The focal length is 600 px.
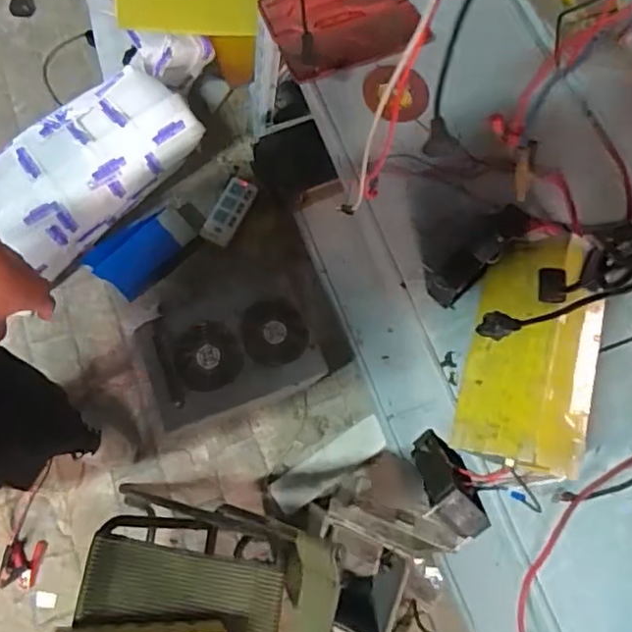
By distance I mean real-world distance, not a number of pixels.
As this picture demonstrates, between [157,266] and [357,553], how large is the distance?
29.52 inches

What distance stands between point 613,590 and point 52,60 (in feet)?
5.362

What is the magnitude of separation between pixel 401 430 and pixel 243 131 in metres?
0.865

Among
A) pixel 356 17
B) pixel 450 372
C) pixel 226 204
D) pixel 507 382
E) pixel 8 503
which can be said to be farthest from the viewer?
pixel 226 204

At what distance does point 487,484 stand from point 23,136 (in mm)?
1125

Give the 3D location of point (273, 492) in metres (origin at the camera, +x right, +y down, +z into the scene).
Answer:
(-0.107, 0.375, 1.374)

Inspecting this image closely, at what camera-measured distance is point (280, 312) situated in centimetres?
105.9

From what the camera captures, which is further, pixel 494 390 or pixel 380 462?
pixel 380 462

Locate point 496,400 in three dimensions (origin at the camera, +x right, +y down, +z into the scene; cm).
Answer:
(20.1, 9.1, 74.6)

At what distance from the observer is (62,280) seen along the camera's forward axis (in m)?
1.399

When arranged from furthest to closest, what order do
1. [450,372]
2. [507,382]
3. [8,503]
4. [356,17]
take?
1. [8,503]
2. [356,17]
3. [450,372]
4. [507,382]

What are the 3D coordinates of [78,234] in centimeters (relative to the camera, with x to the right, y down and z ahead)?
(-54.9, -19.1, 129.6)

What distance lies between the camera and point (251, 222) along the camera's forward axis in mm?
1472

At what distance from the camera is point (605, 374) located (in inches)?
34.58

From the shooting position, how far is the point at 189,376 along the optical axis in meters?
1.026

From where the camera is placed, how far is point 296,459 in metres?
1.405

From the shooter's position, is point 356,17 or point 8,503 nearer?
point 356,17

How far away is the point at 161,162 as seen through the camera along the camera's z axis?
129.9 centimetres

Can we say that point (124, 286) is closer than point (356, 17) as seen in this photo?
No

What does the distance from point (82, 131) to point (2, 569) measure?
3.128 feet

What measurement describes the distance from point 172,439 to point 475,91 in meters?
0.974

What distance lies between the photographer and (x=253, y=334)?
1.050 metres

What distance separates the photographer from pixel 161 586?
97.0 cm
